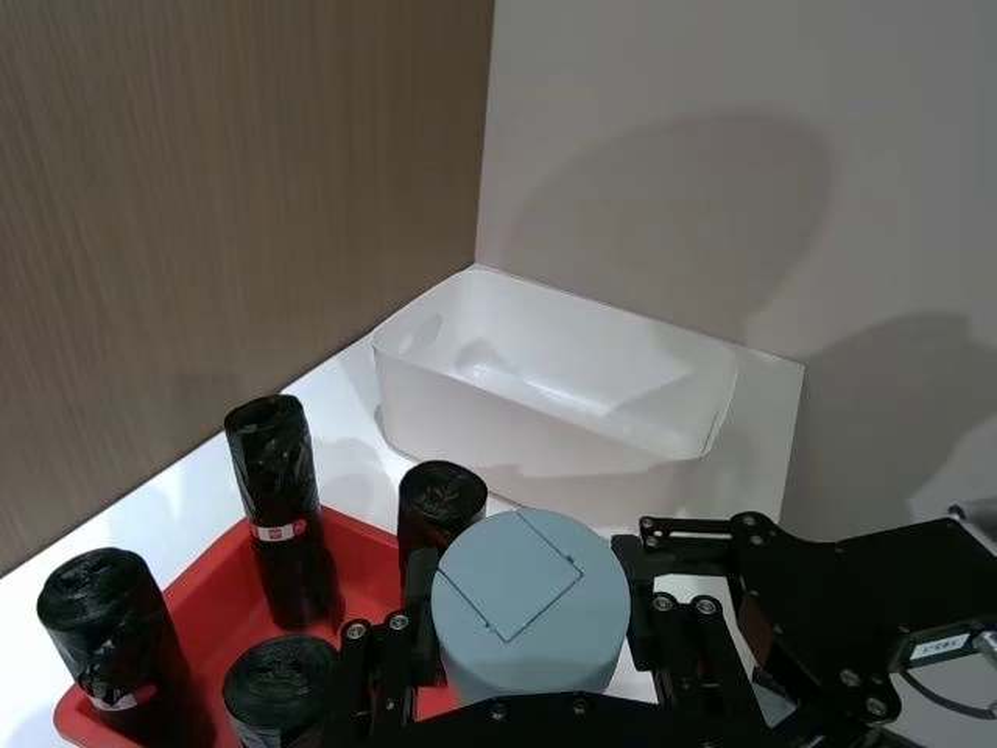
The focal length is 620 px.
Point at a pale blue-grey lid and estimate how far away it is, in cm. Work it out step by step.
Location: (528, 599)
Edges: (432, 612), (628, 594)
Apparent size = √((628 - 432)² + (612 - 594)²) = 197 px
Actual size ≈ 5.3 cm
Depth = focal length · actual size / apparent size = 620 · 5.3 / 197 = 16.7 cm
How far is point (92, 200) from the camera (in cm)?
39.7
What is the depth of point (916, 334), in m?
0.672
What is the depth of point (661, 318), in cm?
80.7
